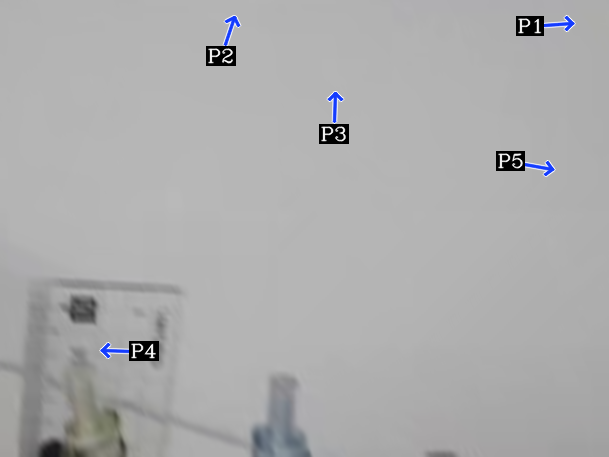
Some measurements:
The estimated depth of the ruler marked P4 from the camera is 203 mm.
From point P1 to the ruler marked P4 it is 417 mm.
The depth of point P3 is 513 mm.
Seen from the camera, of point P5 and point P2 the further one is point P2.
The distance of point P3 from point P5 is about 114 mm.
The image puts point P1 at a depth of 555 mm.
